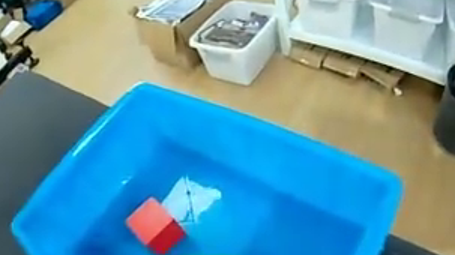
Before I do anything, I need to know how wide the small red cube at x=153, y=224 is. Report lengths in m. 0.028
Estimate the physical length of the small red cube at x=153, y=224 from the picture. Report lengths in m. 0.040
